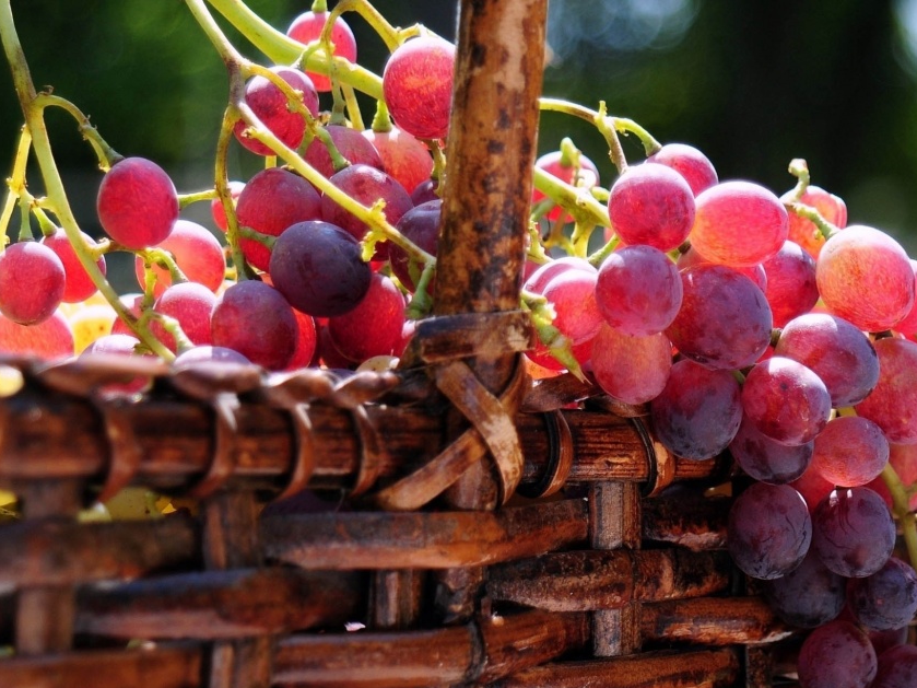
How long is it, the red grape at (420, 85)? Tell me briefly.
0.02 m or so.
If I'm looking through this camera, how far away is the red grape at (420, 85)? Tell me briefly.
Looks like 0.42 m.
